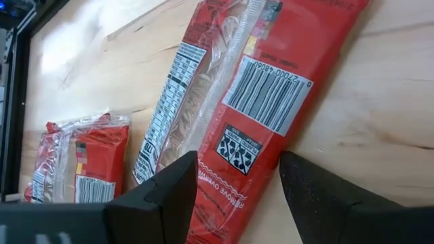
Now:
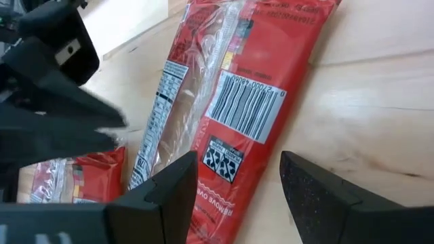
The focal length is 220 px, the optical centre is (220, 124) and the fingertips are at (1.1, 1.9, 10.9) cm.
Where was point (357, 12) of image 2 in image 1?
out of view
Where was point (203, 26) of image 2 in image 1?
[225, 7]
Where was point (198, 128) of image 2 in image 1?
[213, 115]
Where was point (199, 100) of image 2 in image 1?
[216, 86]
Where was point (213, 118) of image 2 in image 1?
[230, 106]
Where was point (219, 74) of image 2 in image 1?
[240, 60]
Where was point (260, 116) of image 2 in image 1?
[283, 107]
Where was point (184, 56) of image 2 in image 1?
[202, 38]
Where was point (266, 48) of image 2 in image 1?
[294, 34]
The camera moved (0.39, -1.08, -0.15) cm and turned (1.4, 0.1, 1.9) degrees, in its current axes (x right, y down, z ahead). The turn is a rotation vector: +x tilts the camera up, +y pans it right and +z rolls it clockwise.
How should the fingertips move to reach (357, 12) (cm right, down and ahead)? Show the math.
In image 1: out of view, so can't triangulate
Depth by eye ≈ 9.4 cm
Right of the camera = (x - centre x) × depth / focal length = (357 - 220) × 9.4 / 220 = 5.9 cm
Down from the camera = (y - centre y) × depth / focal length = (12 - 124) × 9.4 / 220 = -4.8 cm
Offset = (right, down, depth) - fingertips = (5.9, -4.8, 9.4) - (1.1, 1.9, 10.9) = (4.8, -6.7, -1.5) cm
Between the fingers? no
